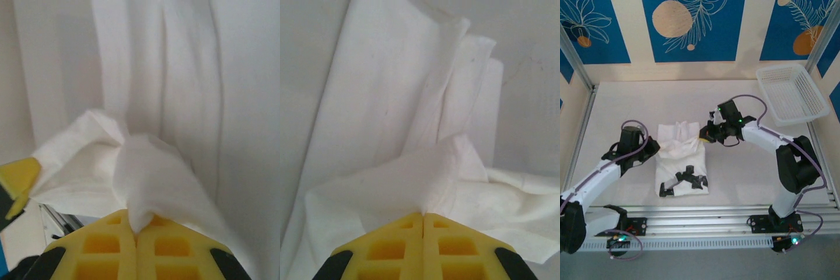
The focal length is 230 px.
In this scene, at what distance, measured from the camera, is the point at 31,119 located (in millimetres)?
586

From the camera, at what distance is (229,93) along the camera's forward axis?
6.76 inches

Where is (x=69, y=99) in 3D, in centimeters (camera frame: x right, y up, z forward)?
(-11.9, 6.9, 38.4)

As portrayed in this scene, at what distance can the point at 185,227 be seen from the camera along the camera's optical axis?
0.248ft

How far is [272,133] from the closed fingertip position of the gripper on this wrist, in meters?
0.11

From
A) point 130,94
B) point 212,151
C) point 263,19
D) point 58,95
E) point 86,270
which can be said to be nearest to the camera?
point 86,270

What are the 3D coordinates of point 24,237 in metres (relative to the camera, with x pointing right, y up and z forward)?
(-0.362, -0.305, 0.701)

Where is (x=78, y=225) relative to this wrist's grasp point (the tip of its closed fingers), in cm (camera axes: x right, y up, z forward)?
(-12.9, -14.8, 39.0)

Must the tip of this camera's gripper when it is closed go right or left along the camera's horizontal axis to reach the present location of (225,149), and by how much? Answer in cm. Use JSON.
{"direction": "right", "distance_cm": 6.9}

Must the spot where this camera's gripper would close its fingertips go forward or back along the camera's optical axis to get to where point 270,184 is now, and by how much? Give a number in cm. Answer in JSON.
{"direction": "forward", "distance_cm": 6.8}

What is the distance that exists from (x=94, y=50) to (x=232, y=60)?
7.57 inches

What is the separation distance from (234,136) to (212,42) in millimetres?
74

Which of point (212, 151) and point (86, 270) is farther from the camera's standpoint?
point (212, 151)

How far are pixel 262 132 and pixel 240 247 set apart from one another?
10.0 cm

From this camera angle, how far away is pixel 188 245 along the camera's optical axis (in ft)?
0.22

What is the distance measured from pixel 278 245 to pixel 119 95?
21.0 cm

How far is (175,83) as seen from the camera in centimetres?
20.7

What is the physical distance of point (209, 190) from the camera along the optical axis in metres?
0.20

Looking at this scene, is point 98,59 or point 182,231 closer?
point 182,231

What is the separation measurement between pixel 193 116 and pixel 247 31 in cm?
7.3

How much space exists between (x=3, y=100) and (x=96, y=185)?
494mm

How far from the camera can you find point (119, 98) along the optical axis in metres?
0.28

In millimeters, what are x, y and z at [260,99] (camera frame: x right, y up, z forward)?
(81, 27, 156)

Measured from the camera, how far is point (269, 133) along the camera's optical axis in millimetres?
156

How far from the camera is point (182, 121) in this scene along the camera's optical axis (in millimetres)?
209

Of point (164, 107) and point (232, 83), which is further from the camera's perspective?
point (164, 107)

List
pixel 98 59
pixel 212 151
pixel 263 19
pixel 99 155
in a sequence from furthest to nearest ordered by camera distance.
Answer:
pixel 98 59, pixel 99 155, pixel 212 151, pixel 263 19
